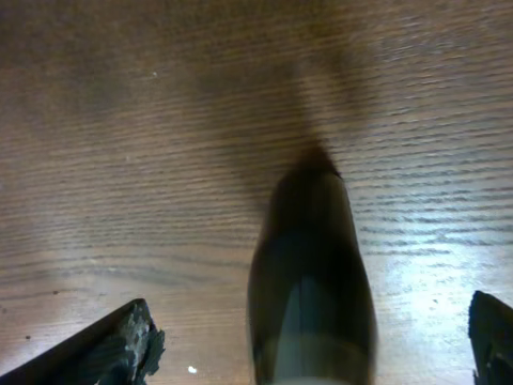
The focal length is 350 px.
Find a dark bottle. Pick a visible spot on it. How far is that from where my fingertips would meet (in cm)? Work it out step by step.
Where the fingertips would meet: pixel (295, 318), depth ~ 9.5 cm
Dark bottle: pixel (310, 305), depth ~ 7.6 cm
Forward = object depth - fingertip depth = 7.6 - 9.5 = -1.9 cm
Right of the fingertips ~ 0.3 cm
Down from the fingertips ~ -1.0 cm
Straight-line distance = sqrt(forward**2 + right**2 + down**2) = sqrt((-1.9)**2 + 0.3**2 + (-1.0)**2) = 2.2 cm
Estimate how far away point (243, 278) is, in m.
0.17
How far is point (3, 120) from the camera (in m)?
0.14
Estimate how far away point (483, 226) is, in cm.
15.1
